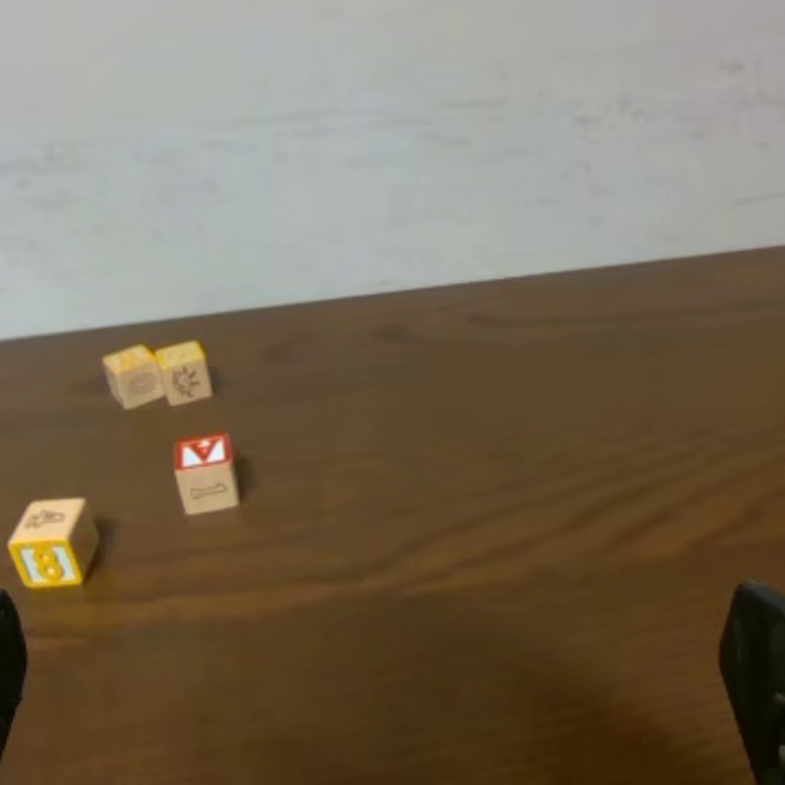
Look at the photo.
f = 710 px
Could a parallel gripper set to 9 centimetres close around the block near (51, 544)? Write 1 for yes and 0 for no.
1

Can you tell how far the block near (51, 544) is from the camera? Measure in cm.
33.3 centimetres

